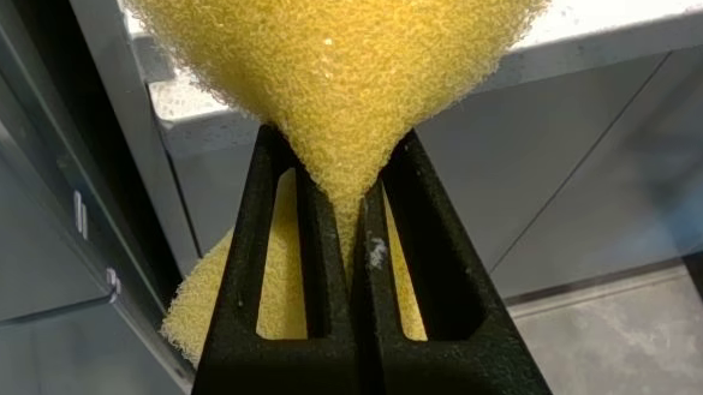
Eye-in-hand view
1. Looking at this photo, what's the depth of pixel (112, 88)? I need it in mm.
About 355 mm.
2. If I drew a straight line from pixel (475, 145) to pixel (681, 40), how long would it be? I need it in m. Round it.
About 0.15 m.
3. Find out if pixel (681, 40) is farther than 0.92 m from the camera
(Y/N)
N.
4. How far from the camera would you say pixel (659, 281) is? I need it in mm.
About 1067 mm.
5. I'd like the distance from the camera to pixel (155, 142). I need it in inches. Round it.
About 16 in.
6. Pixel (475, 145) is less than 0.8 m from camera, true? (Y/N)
Y.
